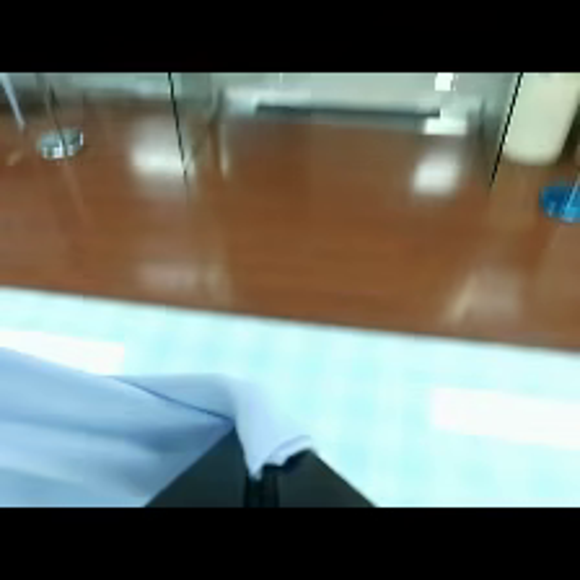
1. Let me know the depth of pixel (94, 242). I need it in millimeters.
Roughly 1151 mm.
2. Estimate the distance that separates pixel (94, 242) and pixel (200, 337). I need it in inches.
Roughly 13.6 in.
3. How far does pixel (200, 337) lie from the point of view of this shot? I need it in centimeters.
Roughly 95.6 cm.
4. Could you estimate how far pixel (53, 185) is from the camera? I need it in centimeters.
Roughly 130.1 cm.
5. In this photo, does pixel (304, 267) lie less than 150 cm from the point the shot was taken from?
Yep.
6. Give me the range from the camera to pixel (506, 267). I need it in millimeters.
Roughly 1046 mm.
